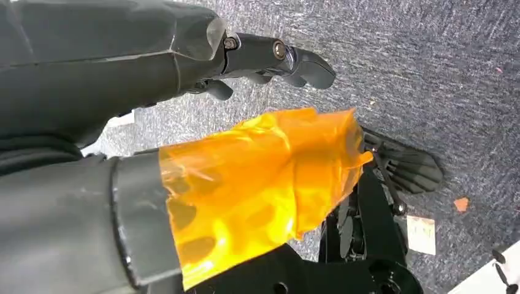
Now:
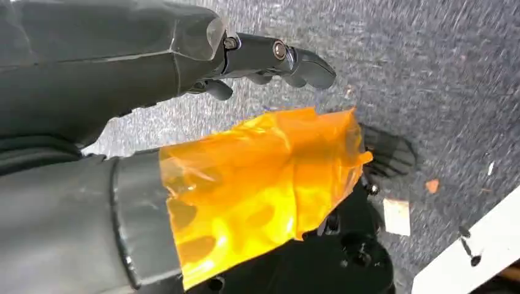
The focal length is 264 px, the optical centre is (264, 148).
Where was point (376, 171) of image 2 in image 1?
[400, 186]
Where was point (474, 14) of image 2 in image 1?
[512, 25]
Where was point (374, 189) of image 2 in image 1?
[401, 209]
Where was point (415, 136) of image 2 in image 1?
[443, 152]
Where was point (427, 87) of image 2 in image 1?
[458, 101]
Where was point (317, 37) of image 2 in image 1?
[340, 46]
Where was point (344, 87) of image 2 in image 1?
[367, 98]
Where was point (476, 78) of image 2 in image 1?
[513, 92]
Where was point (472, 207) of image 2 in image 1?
[506, 229]
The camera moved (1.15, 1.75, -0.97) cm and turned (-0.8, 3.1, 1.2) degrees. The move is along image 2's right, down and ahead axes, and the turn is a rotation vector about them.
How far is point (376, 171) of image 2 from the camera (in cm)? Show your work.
Match in image 1: (400, 186)
Lens distortion: small
With the camera's turn undone = (400, 186) rotated by (0.8, -3.1, -1.2) degrees = (383, 179)
Parallax in y = 179 - 171 = 8 px, too small to triangulate
Depth ≈ 61.0 cm
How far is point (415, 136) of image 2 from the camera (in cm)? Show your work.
Match in image 1: (443, 152)
Lens distortion: small
With the camera's turn undone = (443, 152) rotated by (0.8, -3.1, -1.2) degrees = (423, 145)
Parallax in y = 145 - 136 = 9 px, too small to triangulate
Depth ≈ 55.4 cm
